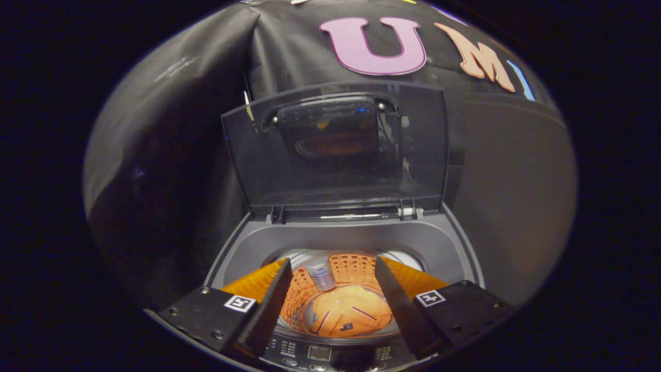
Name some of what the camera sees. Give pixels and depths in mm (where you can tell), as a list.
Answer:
- grey top-loading washing machine (335, 238): 238 mm
- drum (356, 268)

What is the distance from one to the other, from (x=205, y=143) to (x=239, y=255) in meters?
0.253

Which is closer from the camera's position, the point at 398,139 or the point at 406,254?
the point at 398,139

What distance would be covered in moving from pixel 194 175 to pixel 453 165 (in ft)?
2.228

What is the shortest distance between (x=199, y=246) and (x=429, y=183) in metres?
0.442

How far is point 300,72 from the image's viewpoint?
0.357 metres

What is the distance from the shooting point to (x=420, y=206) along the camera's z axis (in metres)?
0.242

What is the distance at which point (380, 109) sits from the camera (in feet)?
0.604

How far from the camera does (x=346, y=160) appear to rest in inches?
8.89

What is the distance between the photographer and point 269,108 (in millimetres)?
193

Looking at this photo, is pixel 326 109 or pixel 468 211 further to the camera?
pixel 468 211

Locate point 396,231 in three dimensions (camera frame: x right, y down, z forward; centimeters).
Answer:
(8.7, 6.2, 22.4)

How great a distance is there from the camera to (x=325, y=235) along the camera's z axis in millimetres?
239

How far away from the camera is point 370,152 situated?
21.7cm

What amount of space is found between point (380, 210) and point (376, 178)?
58 mm

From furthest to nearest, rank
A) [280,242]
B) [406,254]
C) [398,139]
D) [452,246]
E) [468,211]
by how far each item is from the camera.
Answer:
[468,211]
[280,242]
[406,254]
[398,139]
[452,246]

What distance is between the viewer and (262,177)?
249 millimetres

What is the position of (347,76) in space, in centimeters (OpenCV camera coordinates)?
(3.2, -36.2, 35.5)
